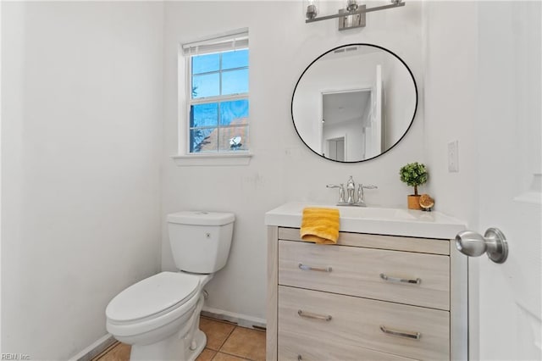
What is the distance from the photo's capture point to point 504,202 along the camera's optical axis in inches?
15.6

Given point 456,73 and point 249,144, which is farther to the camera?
point 249,144

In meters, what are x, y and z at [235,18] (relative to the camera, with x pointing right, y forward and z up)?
(-0.26, 1.72, 1.15)

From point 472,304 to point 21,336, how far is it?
1.86 m

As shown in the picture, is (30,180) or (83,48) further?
(83,48)

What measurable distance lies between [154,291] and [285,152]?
3.57 feet

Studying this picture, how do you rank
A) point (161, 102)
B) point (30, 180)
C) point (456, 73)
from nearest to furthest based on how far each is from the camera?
point (456, 73), point (30, 180), point (161, 102)

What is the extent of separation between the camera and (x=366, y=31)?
4.78 ft

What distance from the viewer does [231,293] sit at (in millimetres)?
1734

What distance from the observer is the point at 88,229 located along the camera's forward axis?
139 centimetres

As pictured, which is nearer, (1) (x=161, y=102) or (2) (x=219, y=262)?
(2) (x=219, y=262)

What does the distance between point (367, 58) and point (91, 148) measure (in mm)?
1697

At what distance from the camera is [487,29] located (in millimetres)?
411

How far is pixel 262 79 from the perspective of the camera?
5.44ft

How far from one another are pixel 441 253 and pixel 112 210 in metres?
1.75

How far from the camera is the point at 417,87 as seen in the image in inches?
53.9

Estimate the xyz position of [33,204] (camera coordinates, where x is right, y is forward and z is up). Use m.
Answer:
(-1.12, 1.15, -0.11)

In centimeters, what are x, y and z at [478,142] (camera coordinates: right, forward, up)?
(39, 45, 7)

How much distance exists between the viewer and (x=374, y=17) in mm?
1439

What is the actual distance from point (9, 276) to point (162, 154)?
1096 millimetres

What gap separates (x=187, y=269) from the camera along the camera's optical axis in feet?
5.19

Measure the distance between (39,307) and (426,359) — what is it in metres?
1.72

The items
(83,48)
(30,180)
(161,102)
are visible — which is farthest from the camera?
(161,102)
